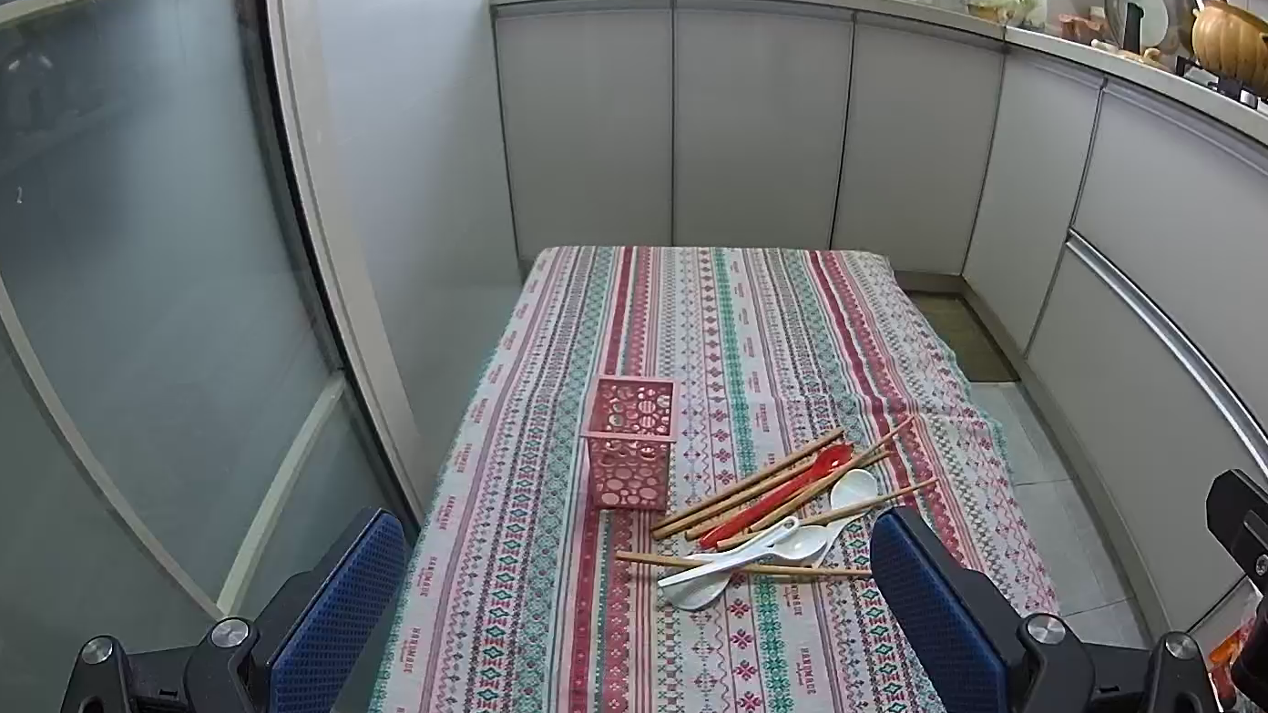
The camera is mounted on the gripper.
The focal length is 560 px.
For my lab report, what is the width of the pink perforated utensil holder at (x=614, y=442)? Round it. 7 cm
Along whichever side is longest, how long is the pink perforated utensil holder at (x=614, y=442)? Round it. 12 cm
I'm wondering how far the thick wooden chopstick at (x=726, y=494) is from the pink perforated utensil holder at (x=614, y=442). Round it. 14 cm
